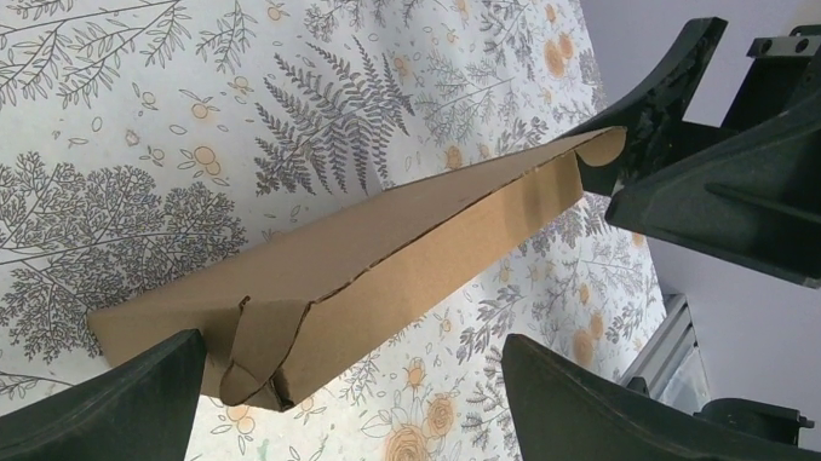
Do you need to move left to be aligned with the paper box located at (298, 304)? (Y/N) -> Y.
